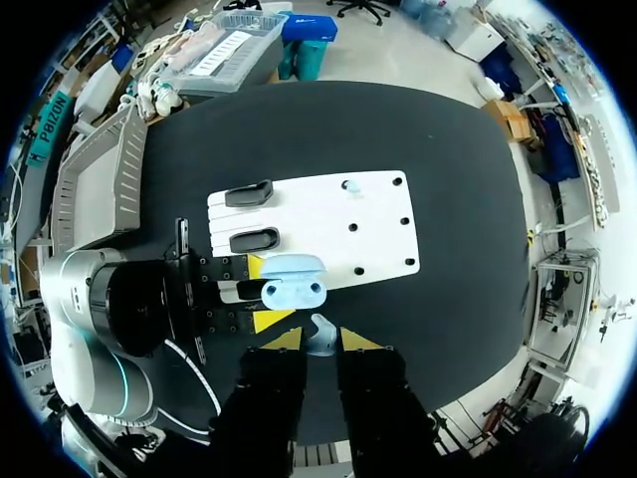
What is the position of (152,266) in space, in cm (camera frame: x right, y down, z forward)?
(-13.4, 1.3, 12.5)

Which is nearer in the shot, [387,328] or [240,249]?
[240,249]

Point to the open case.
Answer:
(294, 280)

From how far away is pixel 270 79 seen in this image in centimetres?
53.0

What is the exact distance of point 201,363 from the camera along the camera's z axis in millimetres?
154

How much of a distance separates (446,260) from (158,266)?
0.387 metres

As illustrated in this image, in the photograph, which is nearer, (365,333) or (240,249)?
(240,249)

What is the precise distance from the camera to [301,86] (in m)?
0.285

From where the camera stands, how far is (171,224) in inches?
10.59

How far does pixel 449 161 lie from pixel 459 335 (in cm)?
33.1

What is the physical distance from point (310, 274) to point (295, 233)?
133 mm

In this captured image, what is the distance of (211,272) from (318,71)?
1358mm

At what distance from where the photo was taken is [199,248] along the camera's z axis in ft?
0.900

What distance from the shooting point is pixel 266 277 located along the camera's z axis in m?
0.151

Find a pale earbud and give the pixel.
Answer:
(322, 331)

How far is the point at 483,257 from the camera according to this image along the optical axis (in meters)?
0.322

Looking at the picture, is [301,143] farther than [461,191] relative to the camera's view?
No

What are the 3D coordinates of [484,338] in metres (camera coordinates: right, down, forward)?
(0.357, 0.195, 0.332)

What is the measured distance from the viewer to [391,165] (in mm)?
300
